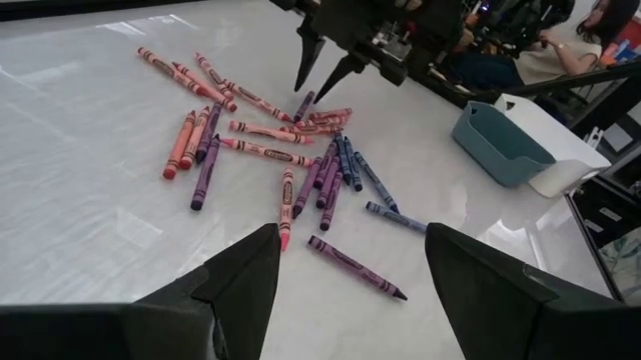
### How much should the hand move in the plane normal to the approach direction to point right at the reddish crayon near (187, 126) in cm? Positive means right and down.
-11.8, -0.9

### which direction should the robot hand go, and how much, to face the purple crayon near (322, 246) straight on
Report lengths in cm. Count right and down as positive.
-1.1, 7.2

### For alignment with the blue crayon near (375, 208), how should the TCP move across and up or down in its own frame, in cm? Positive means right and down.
3.8, 7.2

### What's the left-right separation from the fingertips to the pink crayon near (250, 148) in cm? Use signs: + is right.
-7.3

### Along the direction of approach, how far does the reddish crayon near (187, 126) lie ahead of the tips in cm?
16.0

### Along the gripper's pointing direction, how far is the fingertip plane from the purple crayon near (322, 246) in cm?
11.4

